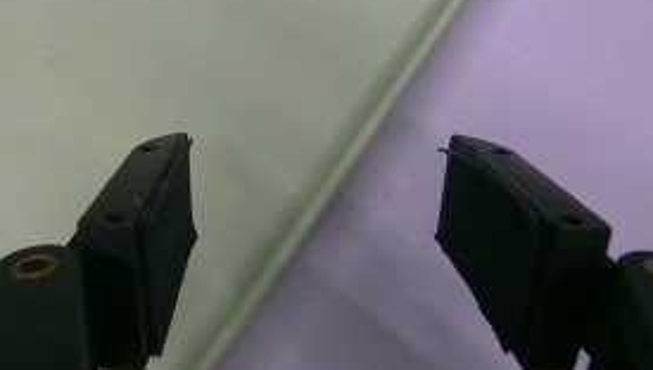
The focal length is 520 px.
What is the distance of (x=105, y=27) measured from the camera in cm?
13.5

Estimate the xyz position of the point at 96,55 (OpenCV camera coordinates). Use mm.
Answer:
(-63, -35, 133)

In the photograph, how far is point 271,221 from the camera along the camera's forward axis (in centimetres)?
12.8

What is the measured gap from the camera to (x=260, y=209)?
0.422 ft

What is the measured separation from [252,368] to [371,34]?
9.0 cm

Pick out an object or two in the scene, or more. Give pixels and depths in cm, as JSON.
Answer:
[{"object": "white table", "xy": [647, 22], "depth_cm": 14.1}]

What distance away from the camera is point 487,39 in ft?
0.454

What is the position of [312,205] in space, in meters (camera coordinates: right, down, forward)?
(-0.004, 0.005, 0.129)

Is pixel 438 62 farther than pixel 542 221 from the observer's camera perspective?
Yes

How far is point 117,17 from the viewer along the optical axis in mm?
136

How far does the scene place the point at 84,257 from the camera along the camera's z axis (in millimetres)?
64

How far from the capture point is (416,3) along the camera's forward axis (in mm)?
142

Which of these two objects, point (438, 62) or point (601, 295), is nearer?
point (601, 295)

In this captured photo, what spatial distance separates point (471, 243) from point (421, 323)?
4.2cm

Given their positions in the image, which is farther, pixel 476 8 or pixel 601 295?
pixel 476 8

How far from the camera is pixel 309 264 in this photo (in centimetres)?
12.6

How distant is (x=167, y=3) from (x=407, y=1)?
2.62 inches

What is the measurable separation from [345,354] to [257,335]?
2.1 cm
